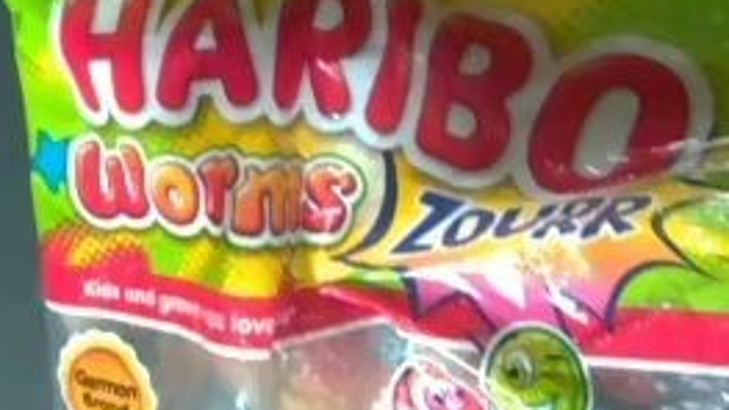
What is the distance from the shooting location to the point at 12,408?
7.44 inches

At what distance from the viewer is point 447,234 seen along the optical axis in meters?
0.150

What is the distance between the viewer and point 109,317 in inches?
6.37

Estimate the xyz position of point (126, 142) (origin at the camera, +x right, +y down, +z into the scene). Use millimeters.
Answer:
(-41, -11, 151)

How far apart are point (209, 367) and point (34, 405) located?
0.057 m

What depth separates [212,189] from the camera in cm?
14.7

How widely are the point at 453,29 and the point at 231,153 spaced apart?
0.039m

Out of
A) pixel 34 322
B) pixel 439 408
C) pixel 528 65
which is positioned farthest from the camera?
pixel 34 322

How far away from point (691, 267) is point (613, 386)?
22 millimetres

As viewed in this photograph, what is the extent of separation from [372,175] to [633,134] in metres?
0.038

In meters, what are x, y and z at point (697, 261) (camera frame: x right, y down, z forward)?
(0.049, 0.009, 0.153)

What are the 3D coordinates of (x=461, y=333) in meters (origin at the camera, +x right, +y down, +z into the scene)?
(0.015, 0.021, 0.156)

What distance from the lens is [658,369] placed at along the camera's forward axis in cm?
15.6

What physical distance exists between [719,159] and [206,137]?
7.3 cm

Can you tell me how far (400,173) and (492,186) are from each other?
0.57 inches

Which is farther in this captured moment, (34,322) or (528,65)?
(34,322)

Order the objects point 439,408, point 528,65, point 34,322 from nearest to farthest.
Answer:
point 528,65 → point 439,408 → point 34,322

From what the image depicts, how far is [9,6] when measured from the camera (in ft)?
0.517

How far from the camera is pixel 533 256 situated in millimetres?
153

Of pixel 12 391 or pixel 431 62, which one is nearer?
pixel 431 62

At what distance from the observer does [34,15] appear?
0.156 metres

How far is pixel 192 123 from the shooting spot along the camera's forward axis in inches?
5.76
